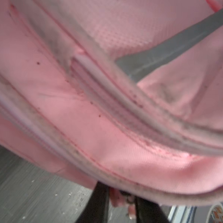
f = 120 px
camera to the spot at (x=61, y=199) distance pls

0.175 metres.

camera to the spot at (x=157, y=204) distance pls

0.064 metres.

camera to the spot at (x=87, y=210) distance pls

0.064 metres.

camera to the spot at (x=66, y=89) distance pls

0.062 metres.

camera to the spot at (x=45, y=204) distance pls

0.167 metres.

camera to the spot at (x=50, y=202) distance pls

0.169 metres.

